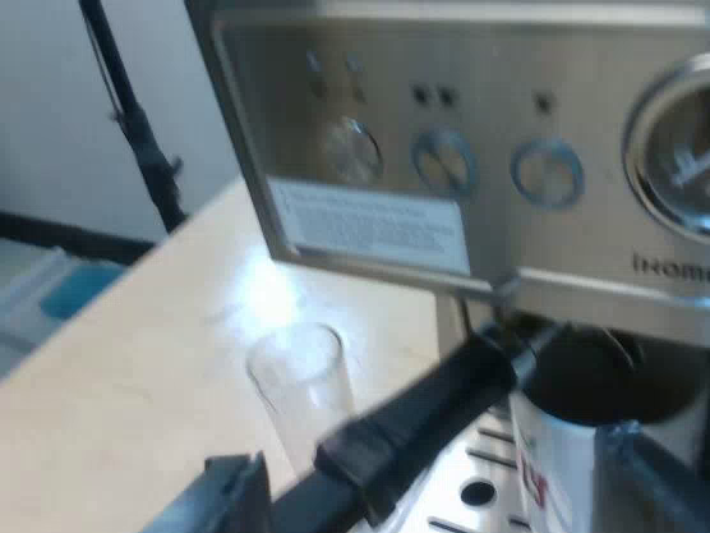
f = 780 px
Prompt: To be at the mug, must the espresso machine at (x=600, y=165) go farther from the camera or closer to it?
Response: Farther.

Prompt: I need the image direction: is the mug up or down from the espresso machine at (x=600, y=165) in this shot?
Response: Down.

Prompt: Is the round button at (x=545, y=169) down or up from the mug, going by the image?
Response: Up.

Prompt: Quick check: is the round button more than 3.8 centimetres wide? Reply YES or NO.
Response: NO.

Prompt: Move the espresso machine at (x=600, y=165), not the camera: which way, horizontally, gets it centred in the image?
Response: Left.

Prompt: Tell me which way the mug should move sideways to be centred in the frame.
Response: Left.

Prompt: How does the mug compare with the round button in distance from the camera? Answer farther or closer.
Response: Farther.

